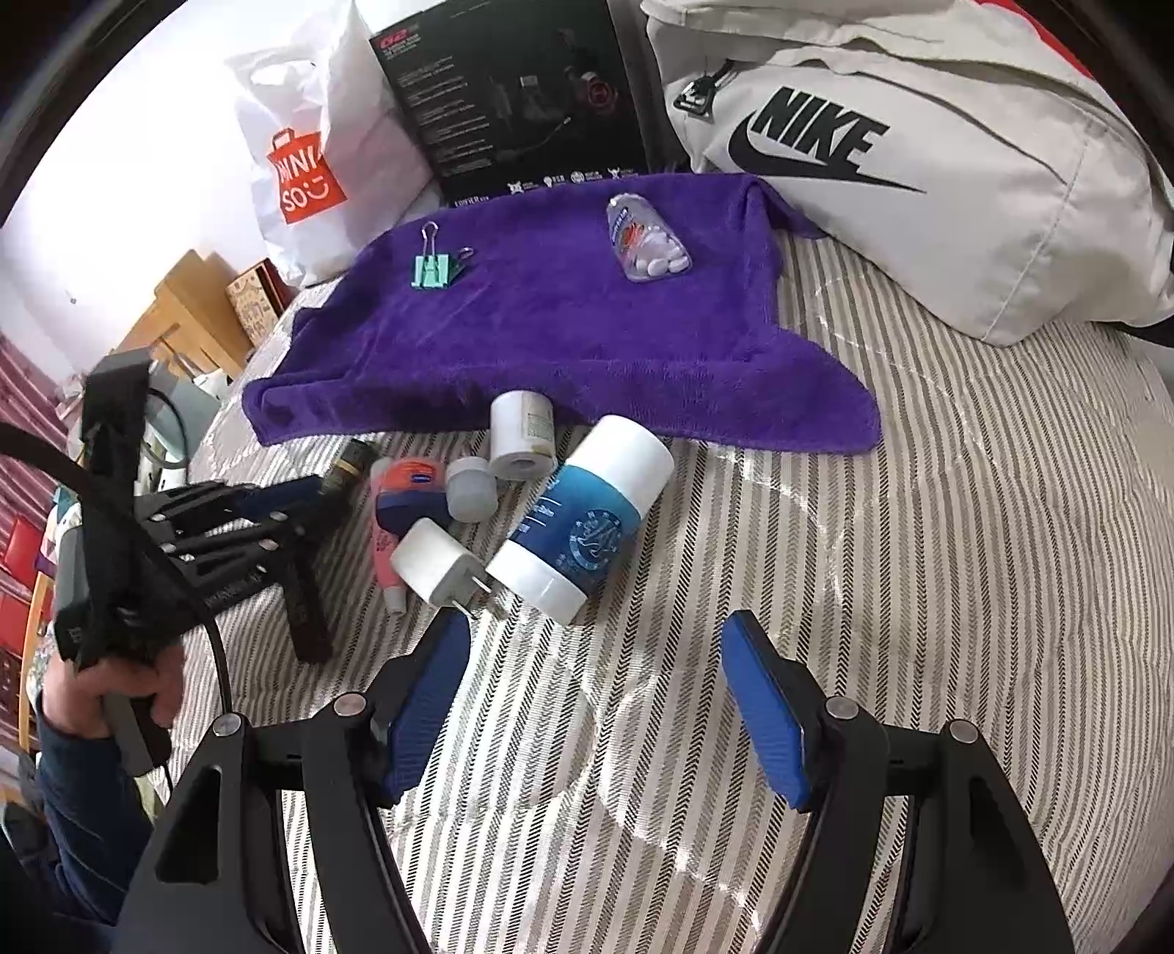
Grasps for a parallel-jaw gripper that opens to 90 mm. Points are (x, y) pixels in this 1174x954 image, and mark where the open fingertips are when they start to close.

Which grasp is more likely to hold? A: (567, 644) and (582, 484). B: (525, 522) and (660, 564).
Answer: B

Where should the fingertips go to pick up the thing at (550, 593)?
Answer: [[510, 527], [651, 595]]

